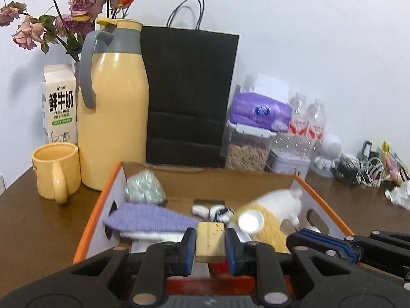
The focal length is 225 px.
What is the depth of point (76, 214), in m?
0.317
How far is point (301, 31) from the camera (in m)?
0.505
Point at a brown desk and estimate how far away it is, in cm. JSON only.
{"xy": [33, 227], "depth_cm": 26.2}
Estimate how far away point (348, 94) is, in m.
0.599
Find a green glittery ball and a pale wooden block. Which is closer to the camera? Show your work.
Green glittery ball: at (144, 188), depth ≈ 32.9 cm
Pale wooden block: at (210, 242), depth ≈ 12.9 cm
Compare the depths: 12.9 < 32.9
Closer to the camera: pale wooden block
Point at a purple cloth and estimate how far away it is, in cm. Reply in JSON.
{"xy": [150, 219], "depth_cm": 27.0}
